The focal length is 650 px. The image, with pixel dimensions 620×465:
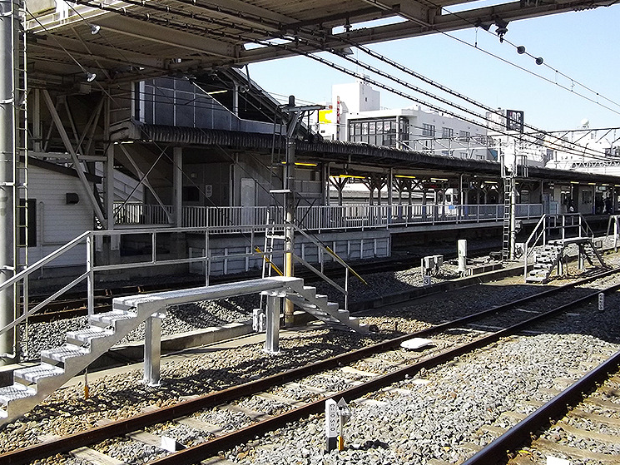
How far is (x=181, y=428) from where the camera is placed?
755cm

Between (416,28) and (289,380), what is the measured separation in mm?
7876

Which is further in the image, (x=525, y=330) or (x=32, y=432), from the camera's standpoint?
(x=525, y=330)

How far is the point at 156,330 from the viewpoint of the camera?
931 cm

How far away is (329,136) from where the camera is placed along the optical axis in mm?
41253

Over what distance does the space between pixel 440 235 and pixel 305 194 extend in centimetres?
1352

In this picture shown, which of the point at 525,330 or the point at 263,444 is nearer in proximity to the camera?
the point at 263,444

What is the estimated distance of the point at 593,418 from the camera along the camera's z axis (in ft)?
27.1

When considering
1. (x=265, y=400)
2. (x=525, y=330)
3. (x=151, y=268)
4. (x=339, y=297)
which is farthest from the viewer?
(x=151, y=268)

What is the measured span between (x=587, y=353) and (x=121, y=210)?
1784 cm

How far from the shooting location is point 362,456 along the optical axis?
663 centimetres

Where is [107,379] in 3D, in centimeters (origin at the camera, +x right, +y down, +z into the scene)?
(-299, 218, 950)

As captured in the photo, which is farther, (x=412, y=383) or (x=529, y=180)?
(x=529, y=180)

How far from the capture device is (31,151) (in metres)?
18.8

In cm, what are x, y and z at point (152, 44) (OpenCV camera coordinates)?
(-395, -472, 1621)

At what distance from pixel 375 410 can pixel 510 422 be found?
1.61 metres

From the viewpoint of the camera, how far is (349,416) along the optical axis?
24.4 ft

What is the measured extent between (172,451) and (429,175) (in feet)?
109

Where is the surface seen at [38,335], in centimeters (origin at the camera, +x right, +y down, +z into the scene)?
(-486, 185, 1147)

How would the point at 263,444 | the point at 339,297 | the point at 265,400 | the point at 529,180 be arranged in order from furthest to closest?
the point at 529,180, the point at 339,297, the point at 265,400, the point at 263,444

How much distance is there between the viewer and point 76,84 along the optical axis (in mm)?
20012

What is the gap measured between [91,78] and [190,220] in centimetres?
773

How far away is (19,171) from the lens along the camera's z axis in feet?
32.2
